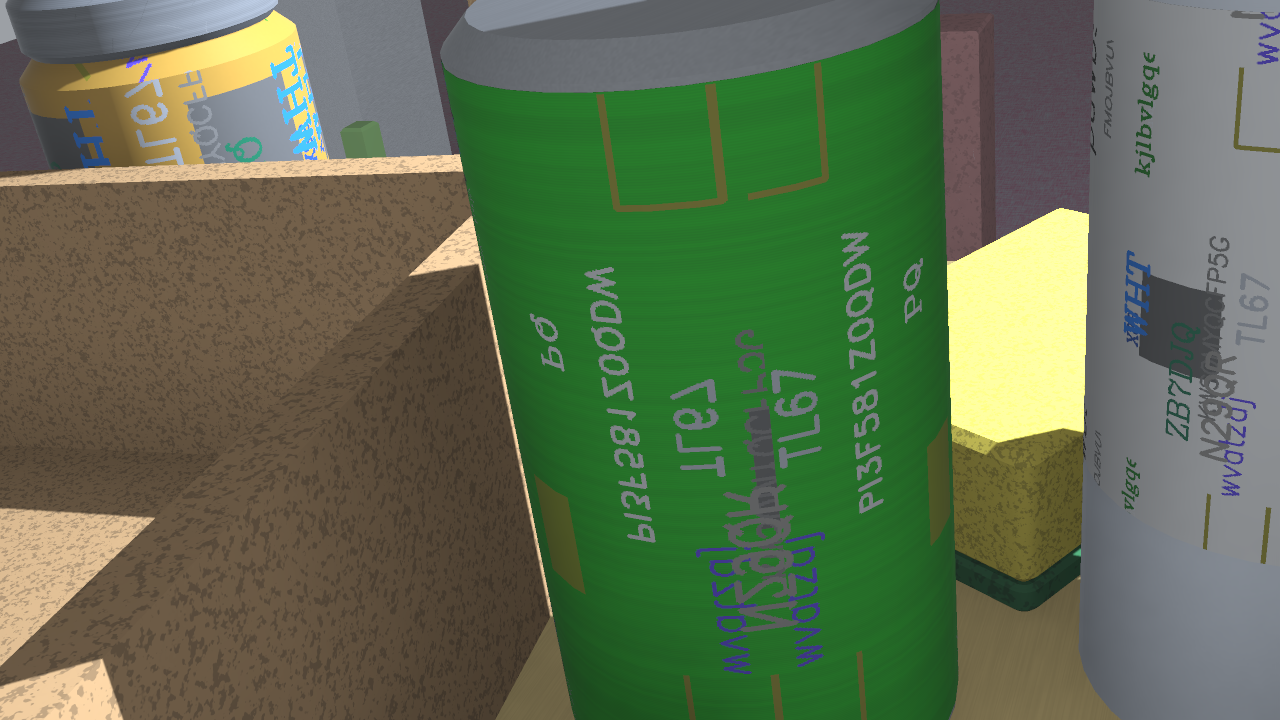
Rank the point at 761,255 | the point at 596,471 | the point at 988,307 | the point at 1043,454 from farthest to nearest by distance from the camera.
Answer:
the point at 988,307, the point at 1043,454, the point at 596,471, the point at 761,255

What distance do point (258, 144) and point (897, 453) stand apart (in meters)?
0.201

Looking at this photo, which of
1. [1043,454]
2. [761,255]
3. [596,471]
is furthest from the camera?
[1043,454]

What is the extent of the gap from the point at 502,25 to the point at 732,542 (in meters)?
0.073

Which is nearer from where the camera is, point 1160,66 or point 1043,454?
point 1160,66

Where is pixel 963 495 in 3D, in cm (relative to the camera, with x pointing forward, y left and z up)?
(23.5, -5.8, -2.4)

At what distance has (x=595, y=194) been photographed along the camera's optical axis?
0.153 metres

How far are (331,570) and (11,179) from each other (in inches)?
7.22

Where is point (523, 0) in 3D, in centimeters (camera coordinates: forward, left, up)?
(17.5, 1.6, 4.8)

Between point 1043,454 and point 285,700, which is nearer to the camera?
point 285,700

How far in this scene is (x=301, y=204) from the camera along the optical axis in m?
0.282

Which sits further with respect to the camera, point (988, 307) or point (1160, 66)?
point (988, 307)

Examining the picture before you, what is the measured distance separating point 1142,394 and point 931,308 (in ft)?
0.112

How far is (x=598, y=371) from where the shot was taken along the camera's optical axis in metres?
0.166

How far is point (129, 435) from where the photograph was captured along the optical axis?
33.0cm

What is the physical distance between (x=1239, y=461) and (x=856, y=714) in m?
0.064

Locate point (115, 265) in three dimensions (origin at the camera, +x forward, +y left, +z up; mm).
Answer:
(305, 123, 22)

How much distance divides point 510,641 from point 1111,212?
127 mm

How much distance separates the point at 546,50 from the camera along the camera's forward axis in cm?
15.1

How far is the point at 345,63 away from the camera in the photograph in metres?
1.921

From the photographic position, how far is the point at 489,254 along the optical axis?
6.85 inches

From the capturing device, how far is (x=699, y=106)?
0.146 meters

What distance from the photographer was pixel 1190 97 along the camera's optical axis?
15.8cm
